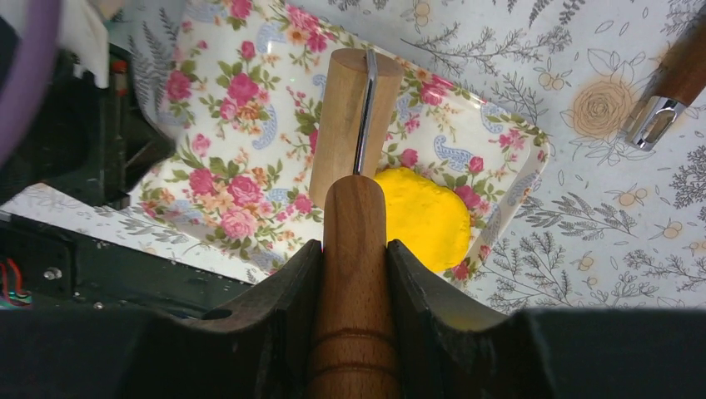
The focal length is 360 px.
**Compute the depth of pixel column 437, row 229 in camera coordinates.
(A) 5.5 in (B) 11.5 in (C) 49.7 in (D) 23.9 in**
B

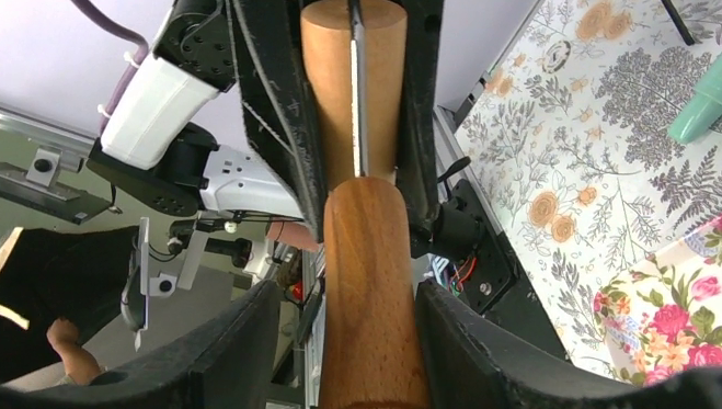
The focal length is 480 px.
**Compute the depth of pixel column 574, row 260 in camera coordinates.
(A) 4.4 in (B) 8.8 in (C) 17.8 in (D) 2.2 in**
C

